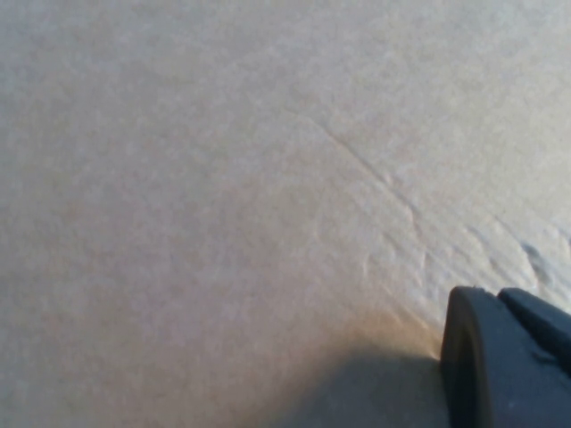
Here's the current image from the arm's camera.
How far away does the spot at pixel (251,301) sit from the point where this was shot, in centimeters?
Close to 15.0cm.
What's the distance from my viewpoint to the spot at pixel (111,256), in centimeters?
14.8cm, roughly.
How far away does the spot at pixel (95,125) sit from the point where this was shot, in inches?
Approximately 6.6in.
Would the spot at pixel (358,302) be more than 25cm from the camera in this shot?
no
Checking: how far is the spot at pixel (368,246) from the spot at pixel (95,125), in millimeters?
Looks like 93mm.
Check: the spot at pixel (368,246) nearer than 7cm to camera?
no
